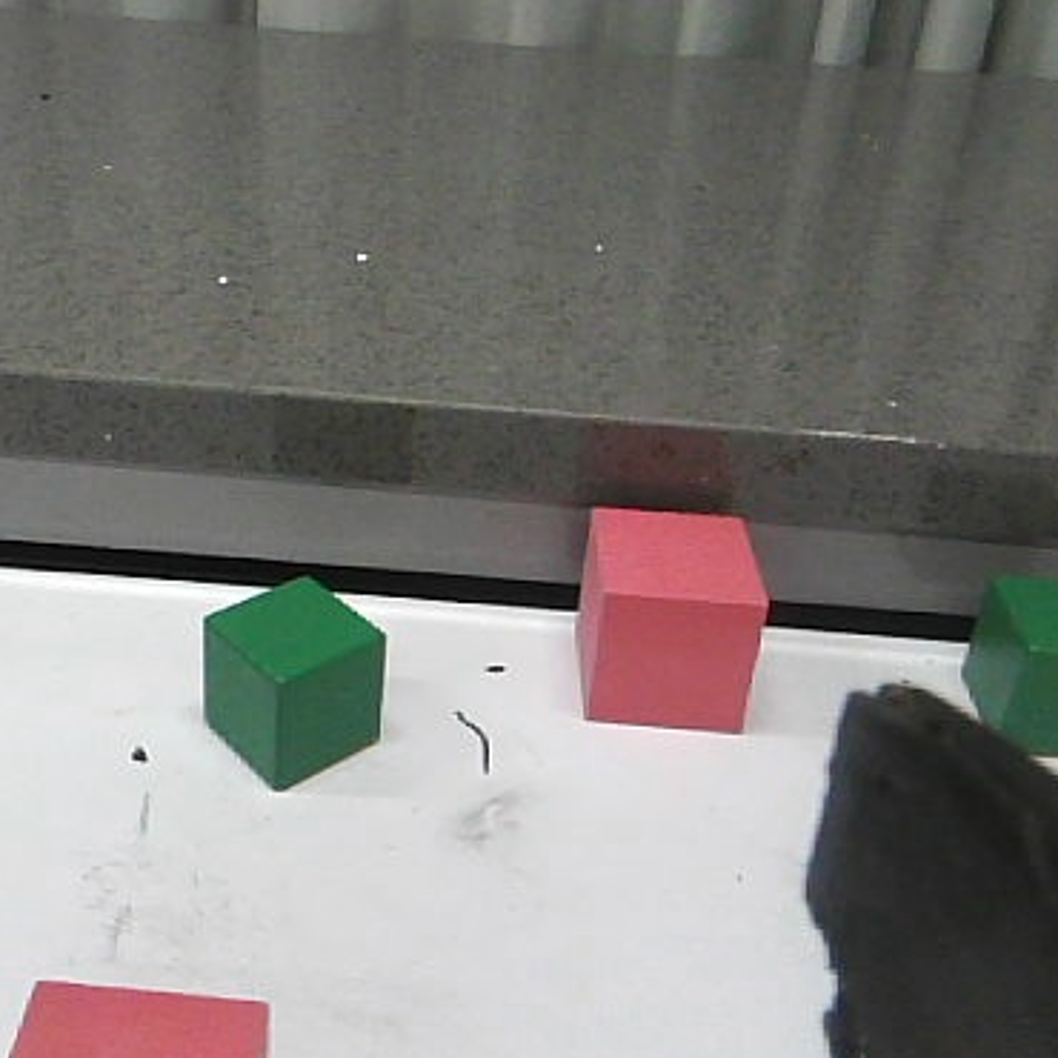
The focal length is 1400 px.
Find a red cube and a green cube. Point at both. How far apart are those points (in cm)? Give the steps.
Red cube: at (673, 593), depth ≈ 51.0 cm
Green cube: at (293, 664), depth ≈ 48.1 cm
Offset across the image ≈ 13.8 cm
Depth offset = 51.0 - 48.1 = 2.9 cm
Straight-line distance = √(offset across the image² + depth offset²) = √(13.8² + 2.9²) = 14.1 cm
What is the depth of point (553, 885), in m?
0.465
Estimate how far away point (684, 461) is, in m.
0.562
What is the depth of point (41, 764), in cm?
50.4
